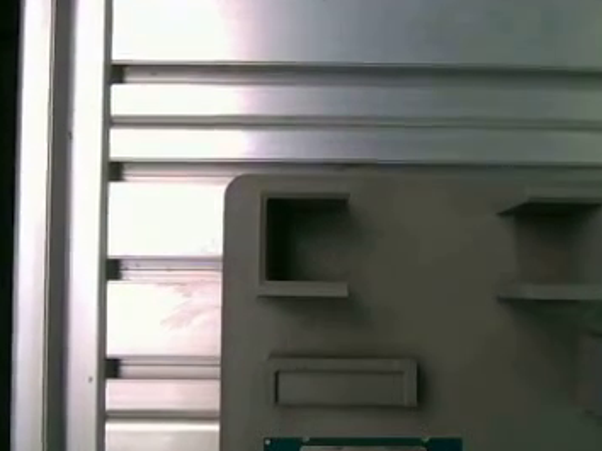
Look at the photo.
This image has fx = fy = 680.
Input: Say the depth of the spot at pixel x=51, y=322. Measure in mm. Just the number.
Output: 273
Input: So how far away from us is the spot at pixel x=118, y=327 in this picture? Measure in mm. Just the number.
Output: 273
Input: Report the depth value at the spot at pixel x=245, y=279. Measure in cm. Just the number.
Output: 26.6
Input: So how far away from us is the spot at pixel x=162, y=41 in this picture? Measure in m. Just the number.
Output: 0.282
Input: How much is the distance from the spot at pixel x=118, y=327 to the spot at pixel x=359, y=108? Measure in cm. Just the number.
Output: 13.2
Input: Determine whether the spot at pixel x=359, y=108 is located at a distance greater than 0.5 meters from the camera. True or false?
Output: false
